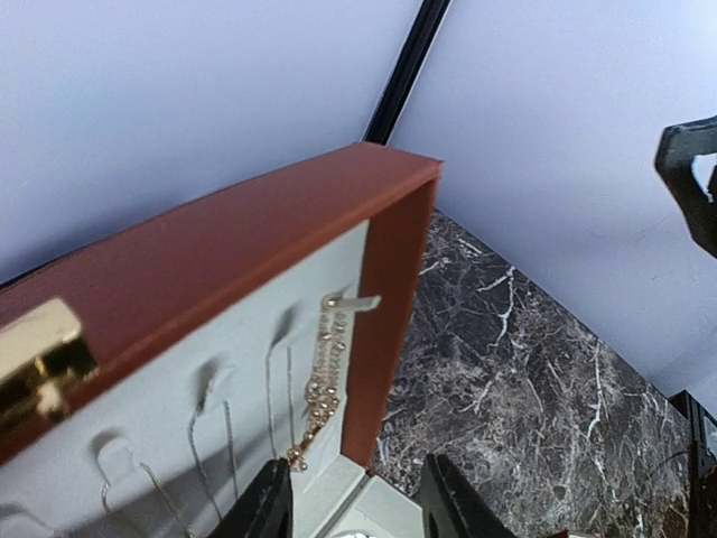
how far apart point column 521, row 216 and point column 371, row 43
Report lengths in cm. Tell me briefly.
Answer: About 35.4 cm, straight-line.
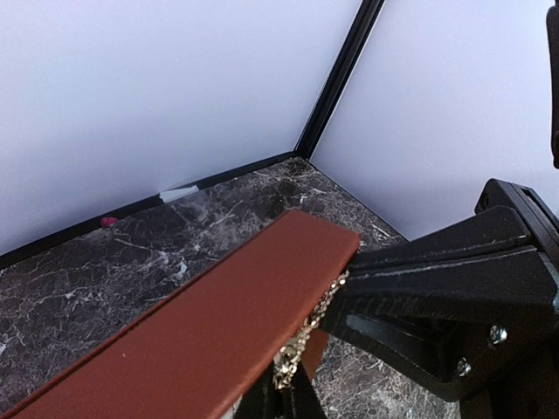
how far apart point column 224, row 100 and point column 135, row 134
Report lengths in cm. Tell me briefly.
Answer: About 14.1 cm, straight-line.
